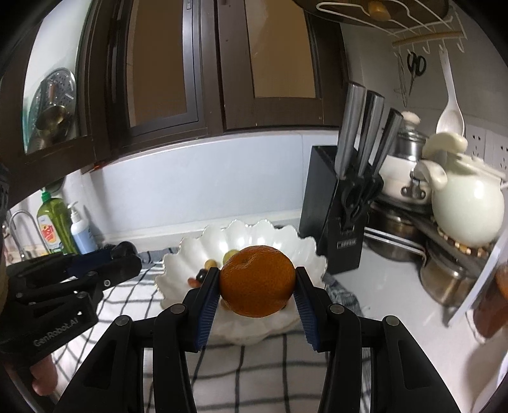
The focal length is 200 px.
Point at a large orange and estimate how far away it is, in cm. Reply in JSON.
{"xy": [256, 281], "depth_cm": 9.8}
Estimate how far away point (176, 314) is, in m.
0.073
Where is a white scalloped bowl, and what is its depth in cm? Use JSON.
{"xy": [230, 327], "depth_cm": 26.0}
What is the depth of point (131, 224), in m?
0.451
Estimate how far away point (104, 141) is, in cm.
36.0
